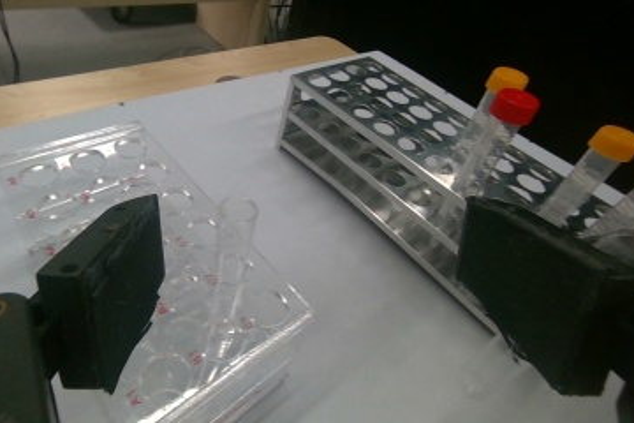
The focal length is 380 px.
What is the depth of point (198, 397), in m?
0.130
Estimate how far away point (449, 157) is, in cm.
26.1
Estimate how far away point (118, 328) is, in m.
0.074
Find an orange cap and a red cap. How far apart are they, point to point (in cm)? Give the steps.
Orange cap: at (615, 141), depth ≈ 20.6 cm
Red cap: at (516, 104), depth ≈ 19.5 cm
Offset across the image ≈ 6.3 cm
Depth offset = 20.6 − 19.5 = 1.1 cm
Total distance = √(offset across the image² + depth offset²) = √(6.3² + 1.1²) = 6.4 cm
